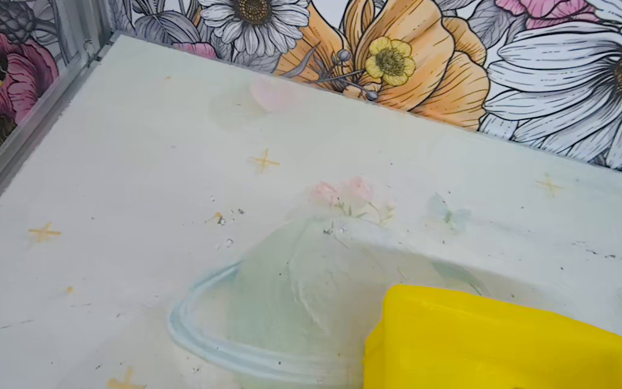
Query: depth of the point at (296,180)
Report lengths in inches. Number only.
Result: 16.1
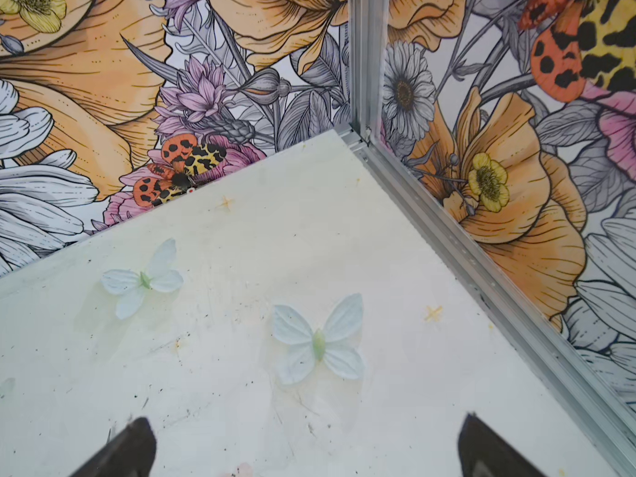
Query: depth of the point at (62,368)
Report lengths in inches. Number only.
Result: 13.1
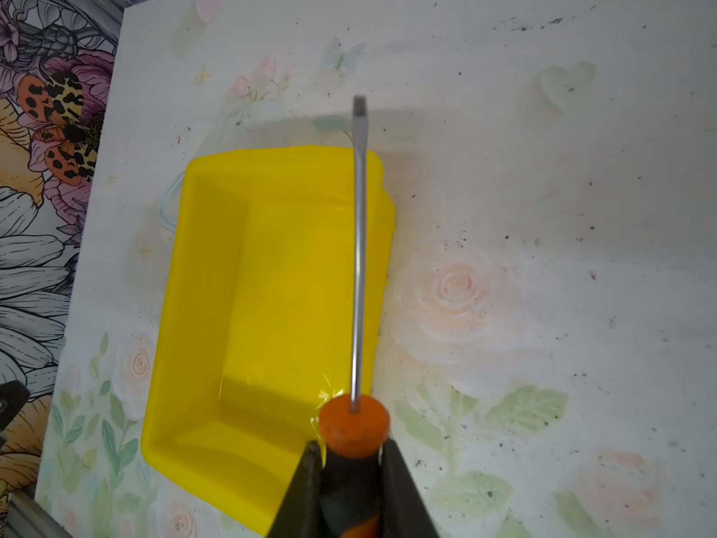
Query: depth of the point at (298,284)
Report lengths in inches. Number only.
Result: 11.3
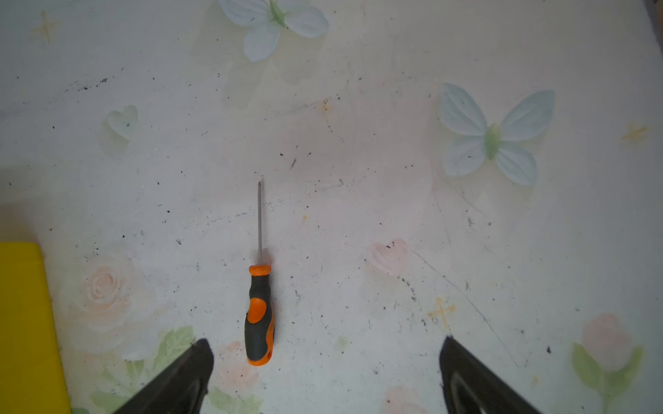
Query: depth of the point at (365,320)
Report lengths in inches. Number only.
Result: 8.5
